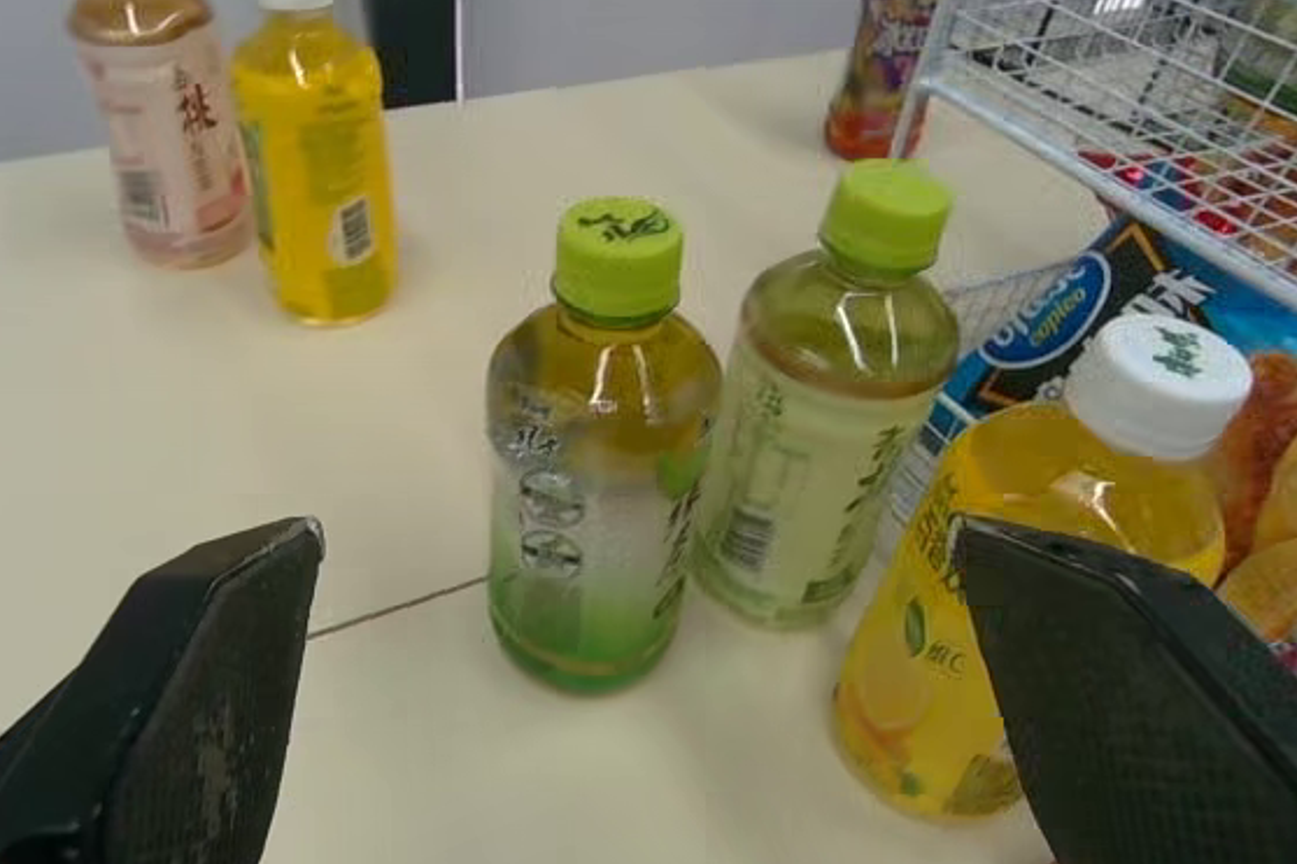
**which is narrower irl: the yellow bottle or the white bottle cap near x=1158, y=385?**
The white bottle cap

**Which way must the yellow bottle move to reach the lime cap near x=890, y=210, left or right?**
Right

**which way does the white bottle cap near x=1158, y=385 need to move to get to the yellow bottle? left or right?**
Left

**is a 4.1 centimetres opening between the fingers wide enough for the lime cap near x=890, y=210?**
Yes

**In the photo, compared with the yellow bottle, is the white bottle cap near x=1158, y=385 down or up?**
Down

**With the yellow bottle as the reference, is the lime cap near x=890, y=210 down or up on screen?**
Down

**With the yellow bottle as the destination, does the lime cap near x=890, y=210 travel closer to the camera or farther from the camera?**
Farther

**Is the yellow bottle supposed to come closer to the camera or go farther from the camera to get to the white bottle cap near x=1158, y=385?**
Closer

